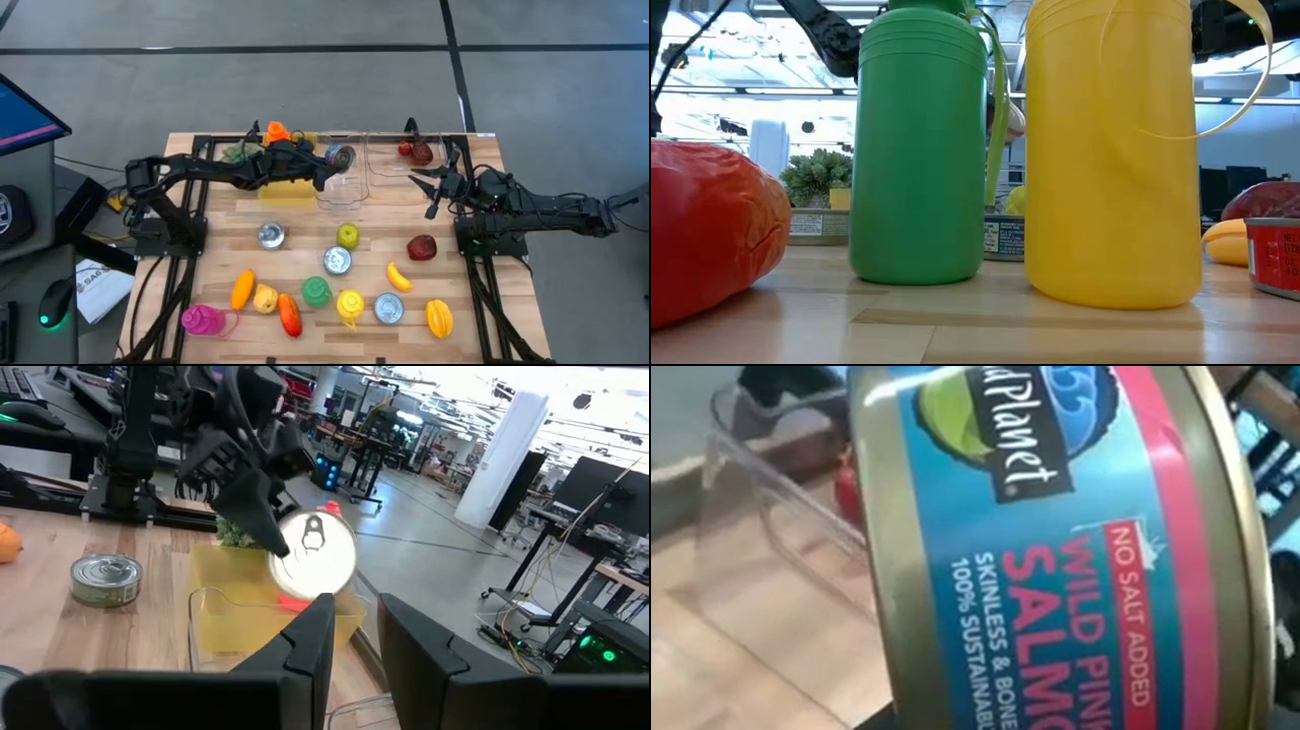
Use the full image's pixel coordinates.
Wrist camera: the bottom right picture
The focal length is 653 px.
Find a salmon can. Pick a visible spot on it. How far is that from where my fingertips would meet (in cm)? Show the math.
Where the fingertips would meet: pixel (1079, 711), depth: about 11.0 cm
Salmon can: pixel (1055, 574), depth: about 7.0 cm
Ahead = object depth - fingertip depth = 7.0 - 11.0 = -4.0 cm
Right of the fingertips: about -0.6 cm
Down from the fingertips: about -2.2 cm
Straight-line distance = sqrt(ahead^2 + right^2 + down^2) = sqrt((-4.0)^2 + (-0.6)^2 + (-2.2)^2) = 4.6 cm
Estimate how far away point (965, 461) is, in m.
0.07
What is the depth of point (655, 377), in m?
1.79
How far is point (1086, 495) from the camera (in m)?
0.07
